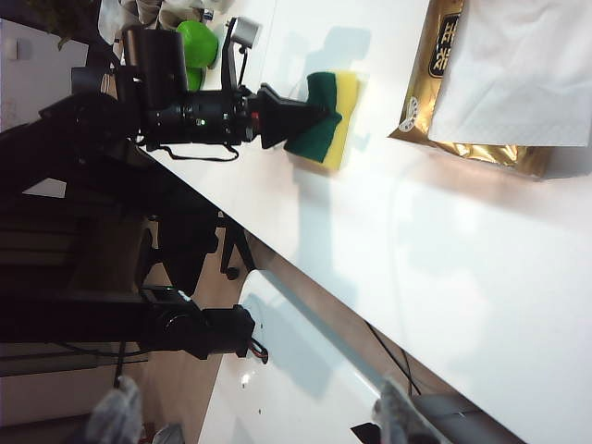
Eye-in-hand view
how far left right up down to get on the gold tissue pack near 421,100
I need it in m. A rough figure will do.
Answer: 0.09 to the right; 0.00 up
Should the hand be moved left or right to match up with the sponge near 332,115?
Answer: right
How far forward is the gold tissue pack near 421,100, measured from the fingertips along where the gripper points? I need it in m. A rough figure will do. Just the number.
Answer: 0.23
